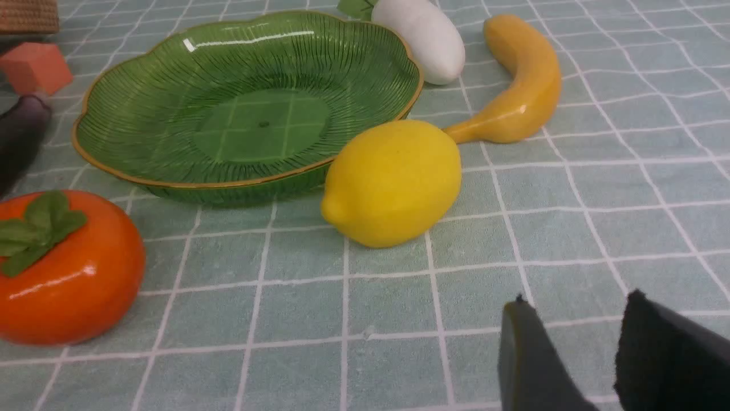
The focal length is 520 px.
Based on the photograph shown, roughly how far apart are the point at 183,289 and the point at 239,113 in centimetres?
18.5

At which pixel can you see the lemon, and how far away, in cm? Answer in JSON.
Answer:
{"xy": [393, 182], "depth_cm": 25.8}

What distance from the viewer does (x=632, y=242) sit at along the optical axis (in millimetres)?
288

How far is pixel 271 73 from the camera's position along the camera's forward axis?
0.461 meters

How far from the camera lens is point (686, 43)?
0.454m

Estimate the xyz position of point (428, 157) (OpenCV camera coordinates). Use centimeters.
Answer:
(2.7, -3.0, 26.9)

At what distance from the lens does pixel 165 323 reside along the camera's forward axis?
274mm

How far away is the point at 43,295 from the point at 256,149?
186 mm

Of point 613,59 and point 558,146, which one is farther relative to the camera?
point 613,59

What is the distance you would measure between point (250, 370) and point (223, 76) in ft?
0.969

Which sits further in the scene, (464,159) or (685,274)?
(464,159)

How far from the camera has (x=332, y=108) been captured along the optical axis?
1.378ft

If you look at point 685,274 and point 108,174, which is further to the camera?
point 108,174

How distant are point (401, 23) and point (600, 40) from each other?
0.188 m

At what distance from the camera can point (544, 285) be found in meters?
0.271

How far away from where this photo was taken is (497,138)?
35.9cm

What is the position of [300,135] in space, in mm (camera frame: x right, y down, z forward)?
(-58, -60, 395)

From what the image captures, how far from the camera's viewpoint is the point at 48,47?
472mm
